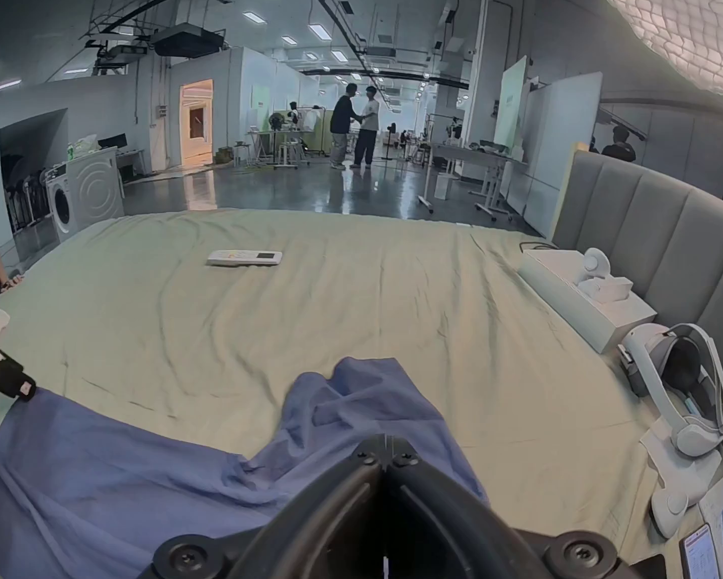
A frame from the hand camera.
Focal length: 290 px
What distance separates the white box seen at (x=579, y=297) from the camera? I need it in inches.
16.8 in
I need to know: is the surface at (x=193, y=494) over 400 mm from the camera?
no
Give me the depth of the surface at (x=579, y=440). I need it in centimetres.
24.0 cm
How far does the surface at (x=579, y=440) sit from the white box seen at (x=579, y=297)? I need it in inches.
11.4 in
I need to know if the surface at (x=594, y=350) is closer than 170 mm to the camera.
no
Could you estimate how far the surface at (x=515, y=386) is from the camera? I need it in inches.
12.5 in
